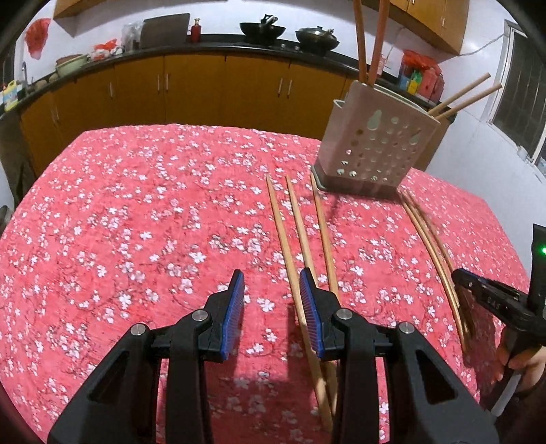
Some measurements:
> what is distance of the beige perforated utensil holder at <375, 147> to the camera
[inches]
roughly 8.5 inches
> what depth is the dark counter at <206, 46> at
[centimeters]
roughly 84.7 centimeters
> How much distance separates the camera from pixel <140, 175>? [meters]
roughly 0.223 meters
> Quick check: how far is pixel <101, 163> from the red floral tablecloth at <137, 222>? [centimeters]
roughly 15.4 centimeters
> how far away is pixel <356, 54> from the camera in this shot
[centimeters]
roughly 132.2 centimeters
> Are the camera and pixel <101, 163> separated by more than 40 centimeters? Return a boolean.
false
